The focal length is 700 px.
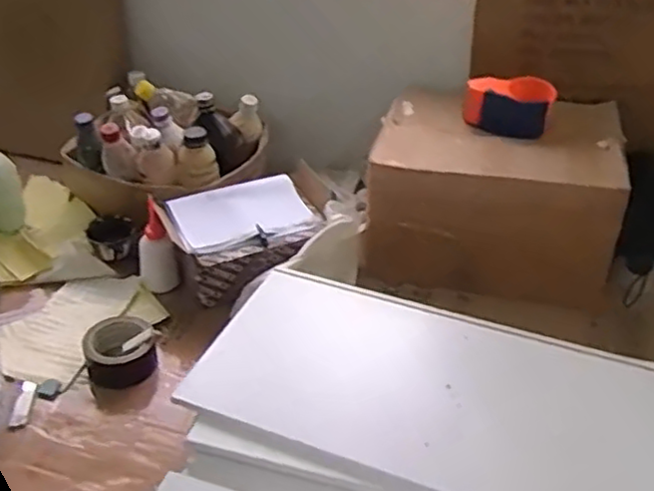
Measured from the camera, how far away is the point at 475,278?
109.3 centimetres

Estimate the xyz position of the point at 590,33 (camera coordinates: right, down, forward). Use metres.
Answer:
(0.416, -0.334, 1.104)

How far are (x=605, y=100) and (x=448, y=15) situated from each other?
30.1cm

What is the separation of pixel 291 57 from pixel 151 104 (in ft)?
0.879

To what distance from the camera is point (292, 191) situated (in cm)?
115.4

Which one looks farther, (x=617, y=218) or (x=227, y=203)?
(x=227, y=203)

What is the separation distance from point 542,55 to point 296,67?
41.4 centimetres

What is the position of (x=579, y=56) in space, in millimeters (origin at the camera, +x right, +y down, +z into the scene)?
(411, -307, 1139)

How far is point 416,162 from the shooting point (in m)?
1.045

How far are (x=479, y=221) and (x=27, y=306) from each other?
702mm

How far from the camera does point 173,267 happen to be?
109.9 cm

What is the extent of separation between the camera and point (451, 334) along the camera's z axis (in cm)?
91.0

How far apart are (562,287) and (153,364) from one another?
61.4 centimetres

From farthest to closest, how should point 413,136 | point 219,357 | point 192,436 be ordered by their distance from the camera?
point 413,136 > point 219,357 > point 192,436

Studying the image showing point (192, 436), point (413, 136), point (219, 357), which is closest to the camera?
point (192, 436)

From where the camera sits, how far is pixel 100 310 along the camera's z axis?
1067 millimetres

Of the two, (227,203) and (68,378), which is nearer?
(68,378)

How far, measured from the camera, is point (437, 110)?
3.855 ft

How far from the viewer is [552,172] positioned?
40.16 inches

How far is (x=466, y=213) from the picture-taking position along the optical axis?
1.048 metres

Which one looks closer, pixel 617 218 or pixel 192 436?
pixel 192 436

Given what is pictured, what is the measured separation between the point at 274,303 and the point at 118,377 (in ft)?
0.783

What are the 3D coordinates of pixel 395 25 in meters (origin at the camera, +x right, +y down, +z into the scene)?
(0.114, -0.367, 1.165)
